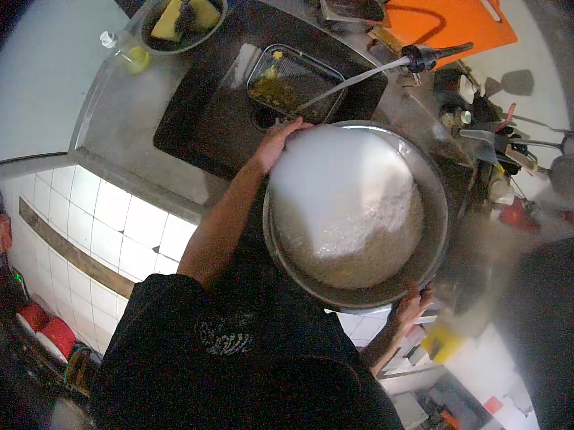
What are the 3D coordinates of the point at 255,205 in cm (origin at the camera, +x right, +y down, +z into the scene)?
(-5.9, -1.9, 41.5)

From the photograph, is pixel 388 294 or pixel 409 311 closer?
pixel 409 311

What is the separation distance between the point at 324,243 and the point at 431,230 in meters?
0.27

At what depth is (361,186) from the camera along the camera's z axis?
445 millimetres

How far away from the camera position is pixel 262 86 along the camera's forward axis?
0.66 metres

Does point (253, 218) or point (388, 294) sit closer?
point (253, 218)

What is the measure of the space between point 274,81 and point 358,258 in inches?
24.05

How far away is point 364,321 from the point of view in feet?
6.07

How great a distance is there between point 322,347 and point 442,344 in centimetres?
248.3

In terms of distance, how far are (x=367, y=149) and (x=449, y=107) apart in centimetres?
42.8

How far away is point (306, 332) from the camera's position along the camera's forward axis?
13.70 inches

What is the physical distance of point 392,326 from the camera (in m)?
0.34

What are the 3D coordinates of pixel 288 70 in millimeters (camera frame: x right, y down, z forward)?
(-4, -486, 631)

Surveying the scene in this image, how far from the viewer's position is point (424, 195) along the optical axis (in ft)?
1.48

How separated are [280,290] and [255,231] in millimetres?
118

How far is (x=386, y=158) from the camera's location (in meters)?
0.44

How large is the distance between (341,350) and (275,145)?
1.346 ft

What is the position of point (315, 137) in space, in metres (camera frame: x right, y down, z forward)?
(0.055, -0.154, 0.421)

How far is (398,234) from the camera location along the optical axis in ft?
1.49

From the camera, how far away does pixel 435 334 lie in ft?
5.64
